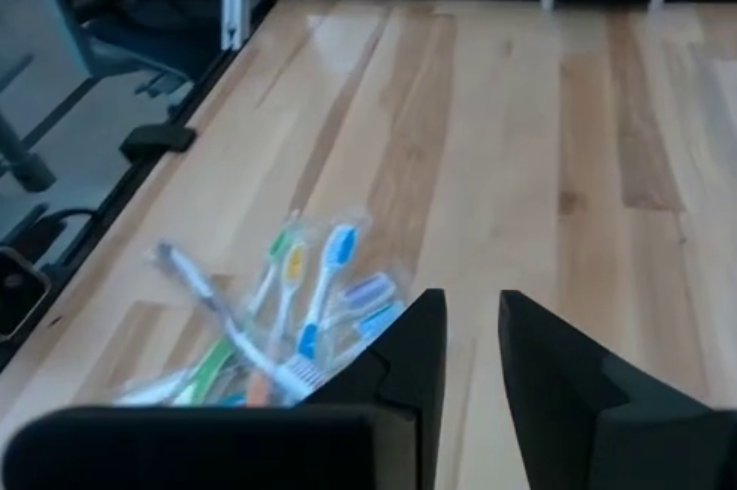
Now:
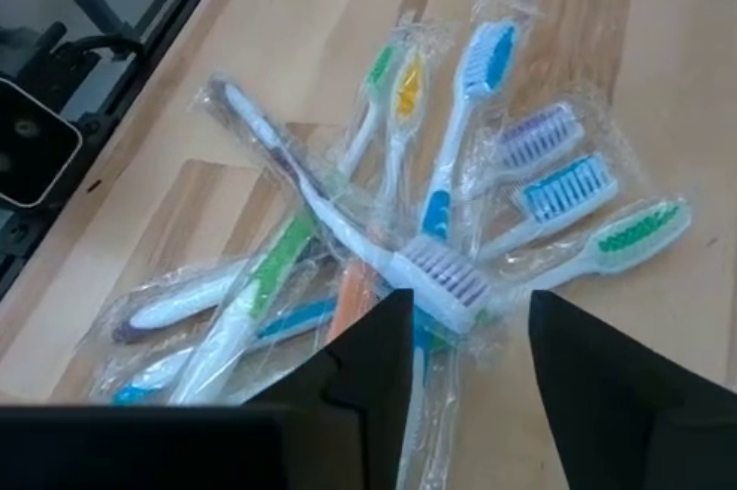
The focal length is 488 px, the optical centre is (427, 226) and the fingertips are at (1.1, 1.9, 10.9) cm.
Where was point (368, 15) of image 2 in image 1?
[270, 204]
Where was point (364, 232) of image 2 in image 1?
[263, 352]
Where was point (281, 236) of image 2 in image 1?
[210, 354]
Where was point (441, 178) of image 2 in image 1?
[312, 316]
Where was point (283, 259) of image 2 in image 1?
[211, 368]
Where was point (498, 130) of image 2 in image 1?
[345, 288]
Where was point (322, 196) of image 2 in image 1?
[239, 328]
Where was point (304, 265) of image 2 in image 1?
[225, 372]
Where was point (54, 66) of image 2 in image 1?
[34, 235]
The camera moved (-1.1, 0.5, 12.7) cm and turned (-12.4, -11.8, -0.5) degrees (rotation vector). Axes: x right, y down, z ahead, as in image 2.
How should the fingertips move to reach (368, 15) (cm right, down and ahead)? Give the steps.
In image 1: (270, 204)
Lens distortion: small
Without the rotation = (270, 204) rotated by (12.4, 11.8, 0.5) degrees = (373, 97)
Disparity in y = 97 - 15 = 82 px
Pixels from centre = 97 - 226 = -129 px
Depth = (focal length × move down - pixels from centre × move ahead) / disparity = (488 × 0.5 - (-129) × 12.7) / 82 = (244 - (-1638.3)) / 82 = 1882.3 / 82 = 23.0 cm
Right of the camera = (x - centre x) × depth / focal length = (368 - 427) × 23.0 / 488 = -2.8 cm
Down from the camera = (y - centre y) × depth / focal length = (15 - 226) × 23.0 / 488 = -9.9 cm
Offset = (right, down, depth) - fingertips = (-2.8, -9.9, 23.0) - (1.1, 1.9, 10.9) = (-3.9, -11.8, 12.1) cm
Is that point where the fingertips would close? no
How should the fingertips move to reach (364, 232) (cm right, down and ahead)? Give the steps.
In image 1: (263, 352)
Lens distortion: small
Without the rotation = (263, 352) rotated by (12.4, 11.8, 0.5) degrees = (372, 239)
Disparity in x = 372 - 364 = 8 px, too small to triangulate
Estimated depth ≈ 15.0 cm
Right of the camera = (x - centre x) × depth / focal length = (364 - 427) × 15.0 / 488 = -1.9 cm
Down from the camera = (y - centre y) × depth / focal length = (232 - 226) × 15.0 / 488 = 0.2 cm
Offset = (right, down, depth) - fingertips = (-1.9, 0.2, 15.0) - (1.1, 1.9, 10.9) = (-3.0, -1.7, 4.1) cm
Is that point where the fingertips would close? no
